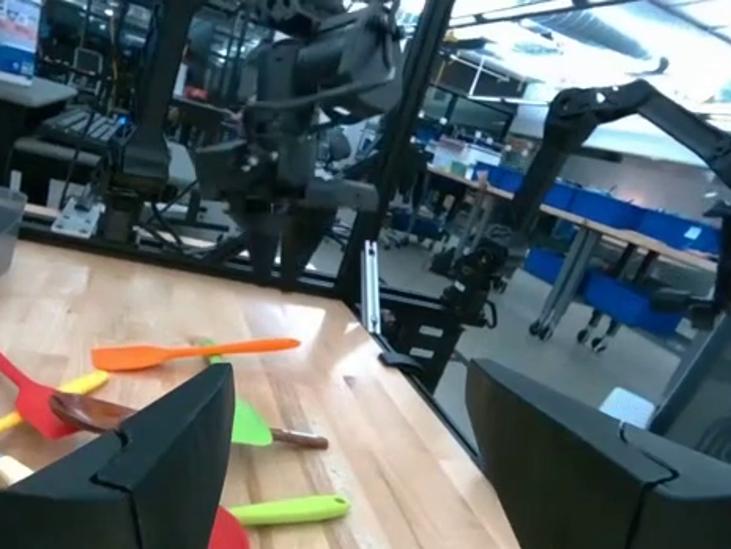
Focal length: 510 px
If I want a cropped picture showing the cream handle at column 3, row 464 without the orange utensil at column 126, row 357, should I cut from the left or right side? Right.
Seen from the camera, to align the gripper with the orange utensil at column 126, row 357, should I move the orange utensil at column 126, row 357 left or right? Right.
